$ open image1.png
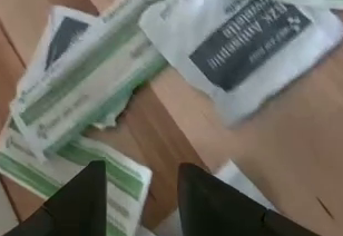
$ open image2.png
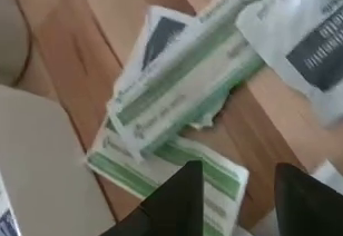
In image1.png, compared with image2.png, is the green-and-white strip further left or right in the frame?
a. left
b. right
a
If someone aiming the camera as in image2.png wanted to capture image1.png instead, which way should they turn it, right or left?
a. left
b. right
b
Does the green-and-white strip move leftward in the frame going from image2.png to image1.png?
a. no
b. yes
b
